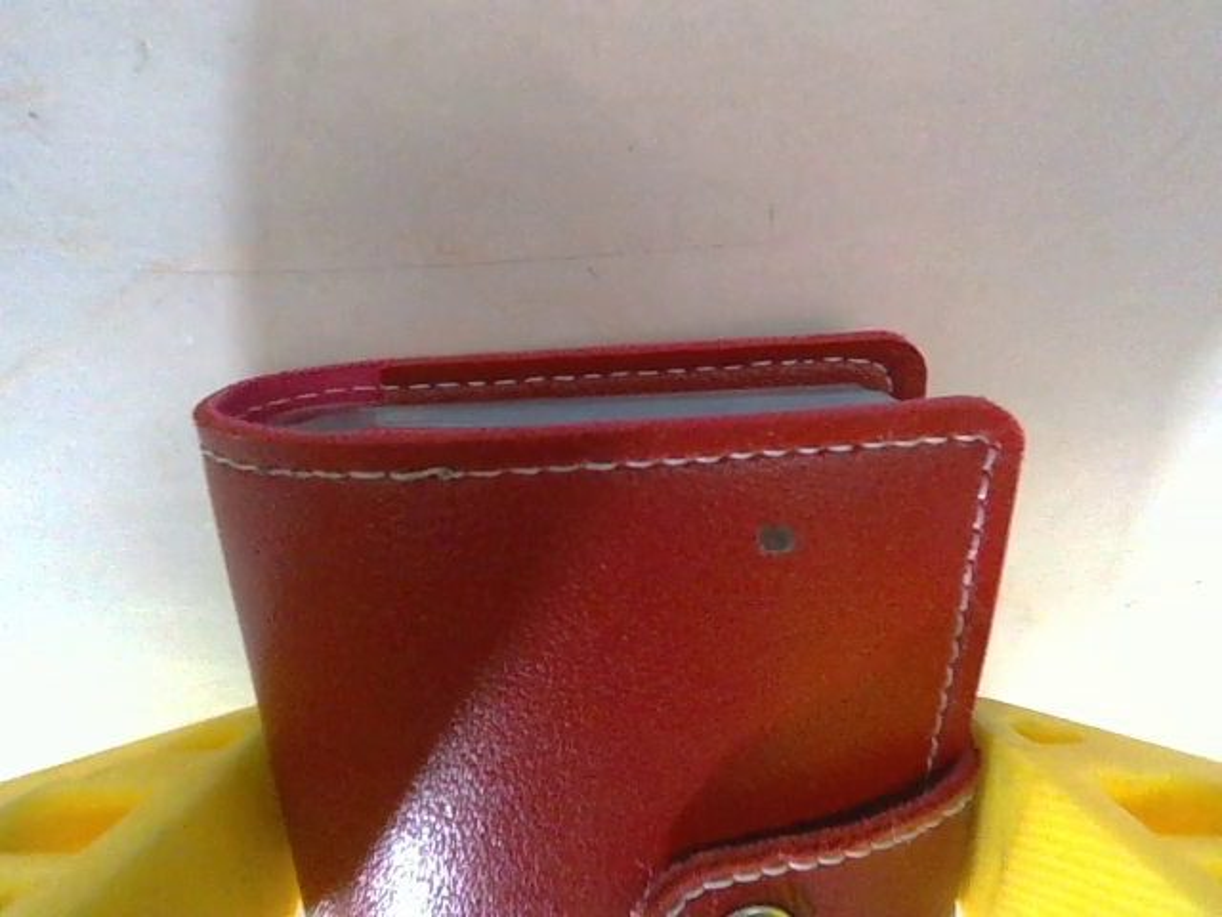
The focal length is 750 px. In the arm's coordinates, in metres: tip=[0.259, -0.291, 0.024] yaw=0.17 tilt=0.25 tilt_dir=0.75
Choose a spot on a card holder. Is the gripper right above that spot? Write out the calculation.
Card holder: at (611, 652)
Spot straight below the gripper: (624, 736)
Gap right in the picture ~ -0.005 m
Gap up in the picture ~ 0.027 m
Picture right, in the arm's axes = (cos(yaw), sin(yaw)) = (cos(0.17), sin(0.17)) = (0.986, 0.169)
Picture up, in the arm's axes = (-sin(yaw), cos(yaw)) = (-0.169, 0.986)
Move = gap right * picture right + gap up * picture up = -0.005 * (0.986, 0.169) + 0.027 * (-0.169, 0.986) = (-0.009, 0.026) m
New position = tip + move = (0.259, -0.291) + (-0.009, 0.026) = (0.250, -0.265) m
Length of the move = sqrt((-0.009)**2 + 0.026**2) = 0.028 m
Lined up (within 0.02 m)? 0.028 >= 0.02, so no
